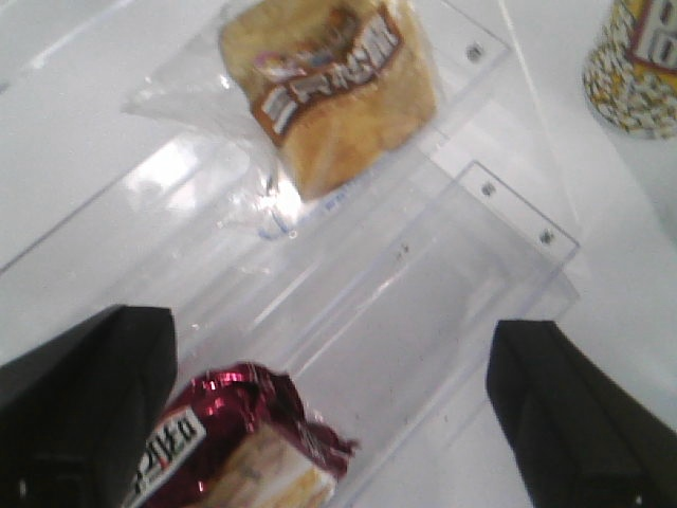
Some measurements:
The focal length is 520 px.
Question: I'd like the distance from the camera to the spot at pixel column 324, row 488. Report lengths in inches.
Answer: ~9in

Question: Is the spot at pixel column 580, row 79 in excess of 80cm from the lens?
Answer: no

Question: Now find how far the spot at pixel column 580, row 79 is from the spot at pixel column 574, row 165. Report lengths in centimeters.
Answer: ~7cm

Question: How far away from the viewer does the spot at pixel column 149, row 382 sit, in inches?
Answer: ~4in

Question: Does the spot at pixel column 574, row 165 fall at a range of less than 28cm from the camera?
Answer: no

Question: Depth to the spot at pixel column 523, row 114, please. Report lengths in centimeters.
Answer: ~37cm

